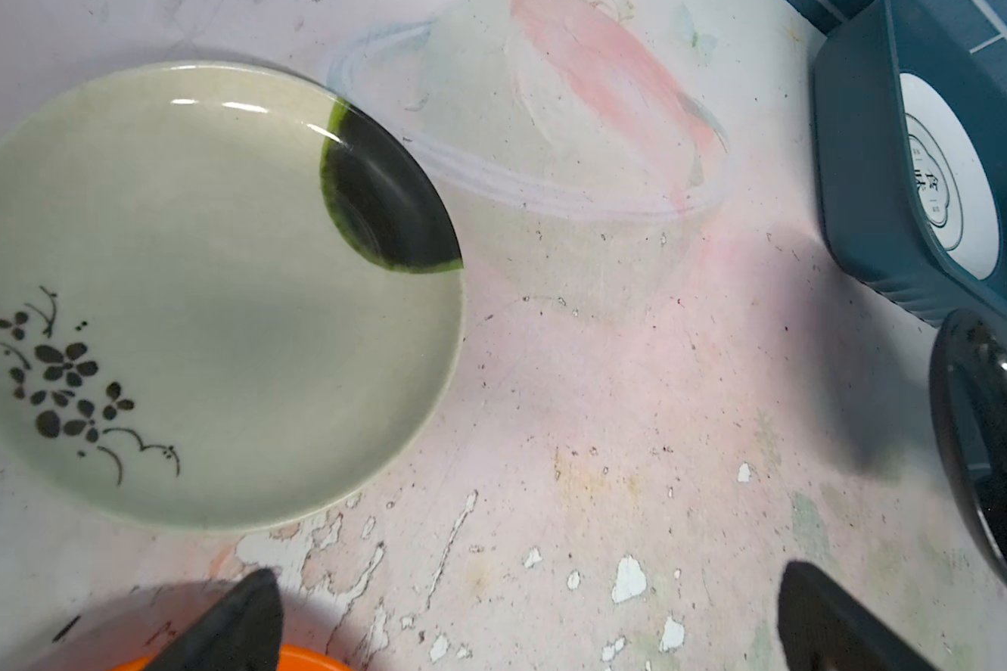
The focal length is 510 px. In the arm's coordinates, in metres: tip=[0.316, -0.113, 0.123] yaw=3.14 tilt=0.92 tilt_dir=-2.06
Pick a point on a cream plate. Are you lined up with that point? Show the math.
Cream plate: pixel (197, 290)
Where the gripper would land if lowered straight down: (358, 531)
Gap right in the image ≈ -0.063 m
Gap up in the image ≈ 0.077 m
Image right, in the arm's axes = (cos(yaw), sin(yaw)) = (cos(3.14), sin(3.14)) = (-1.000, 0.002)
Image up, in the arm's axes = (-sin(yaw), cos(yaw)) = (-0.002, -1.000)
Move = gap right × image right + gap up × image up = -0.063 × (-1.000, 0.002) + 0.077 × (-0.002, -1.000) = (0.063, -0.077) m
Goal = tip + move = (0.316, -0.113) + (0.063, -0.077) = (0.379, -0.190) m
Distance to move = √(0.063² + (-0.077)²) = 0.099 m
Lined up (within 0.02 m)? 0.099 ≥ 0.02, so no
